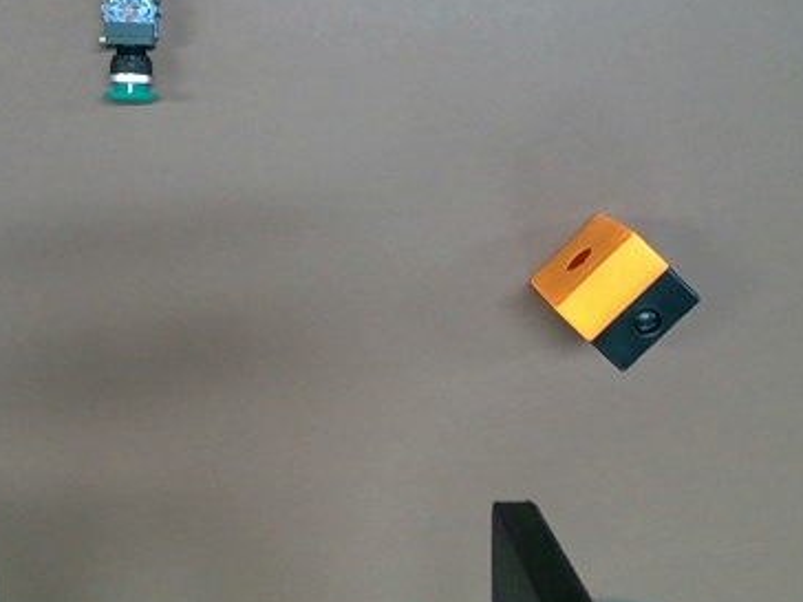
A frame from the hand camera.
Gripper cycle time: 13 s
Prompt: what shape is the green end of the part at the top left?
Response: It looks like a flat, wide disc or mushroom cap seen from the side.

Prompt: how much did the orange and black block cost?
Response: Can't tell the price from a photo.

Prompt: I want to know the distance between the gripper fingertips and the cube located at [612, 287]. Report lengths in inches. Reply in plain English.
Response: From the fingertips, the distance to the cube located at [612, 287] comes to 17.4 in.

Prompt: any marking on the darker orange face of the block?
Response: a dark reddish, pointed oval mark

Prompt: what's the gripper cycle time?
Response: The gripper cycle time is 13 s.

